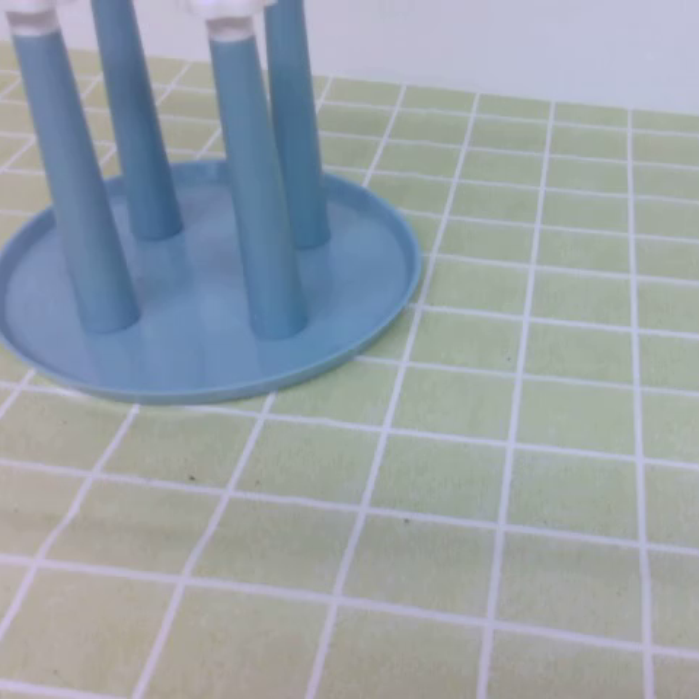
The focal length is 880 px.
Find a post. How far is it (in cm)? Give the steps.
Position in the image: (141, 153)
Edges: (112, 123), (156, 113)
Apparent size = sqrt((156 - 112)^2 + (123 - 113)^2) = 45 px
Physical size ≈ 2.0 cm
Distance = focal length * physical size / apparent size = 880 * 2.0 / 45 = 39.1 cm
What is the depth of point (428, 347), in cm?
38.7
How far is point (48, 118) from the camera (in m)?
0.320
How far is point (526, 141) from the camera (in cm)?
54.7
